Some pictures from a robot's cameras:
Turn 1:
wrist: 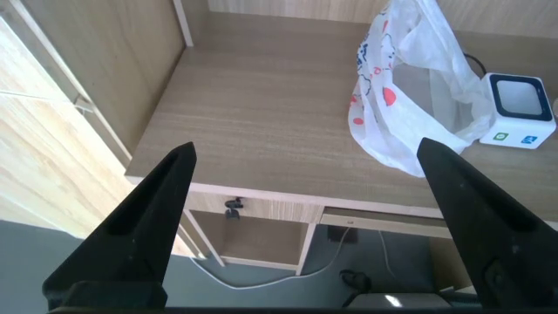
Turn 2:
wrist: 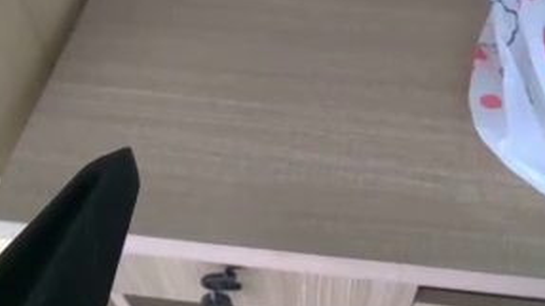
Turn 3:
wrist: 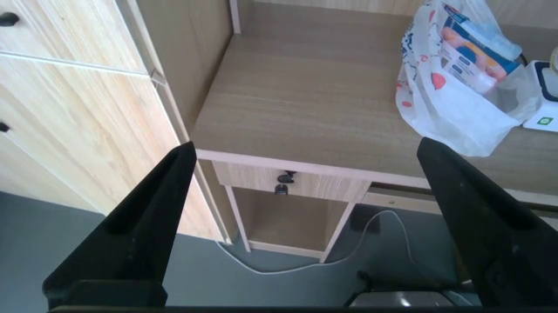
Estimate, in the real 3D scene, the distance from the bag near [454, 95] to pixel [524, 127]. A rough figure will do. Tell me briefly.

About 20cm apart.

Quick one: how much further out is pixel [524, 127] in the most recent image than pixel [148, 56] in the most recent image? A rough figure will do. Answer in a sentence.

Pixel [524, 127] in the most recent image sits 13cm further back.

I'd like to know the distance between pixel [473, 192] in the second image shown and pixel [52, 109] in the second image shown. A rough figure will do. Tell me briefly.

Close to 33cm.

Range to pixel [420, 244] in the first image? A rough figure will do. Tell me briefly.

Maybe 109cm.

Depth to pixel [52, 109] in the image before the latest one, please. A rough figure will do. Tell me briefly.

Depth: 51cm.

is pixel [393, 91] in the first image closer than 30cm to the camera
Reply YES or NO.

NO

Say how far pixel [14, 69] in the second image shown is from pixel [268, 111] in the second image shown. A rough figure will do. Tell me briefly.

Straight line: 20cm.

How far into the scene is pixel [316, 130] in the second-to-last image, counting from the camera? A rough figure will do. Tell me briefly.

Maybe 49cm.

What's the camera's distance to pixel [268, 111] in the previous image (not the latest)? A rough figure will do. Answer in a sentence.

Its depth is about 50cm.

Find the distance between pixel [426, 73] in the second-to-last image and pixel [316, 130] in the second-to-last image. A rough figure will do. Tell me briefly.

Best guess: 11cm.

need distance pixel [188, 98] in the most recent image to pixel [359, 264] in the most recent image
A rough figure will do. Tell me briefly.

86cm or so.

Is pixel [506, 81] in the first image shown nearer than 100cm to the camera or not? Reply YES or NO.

YES

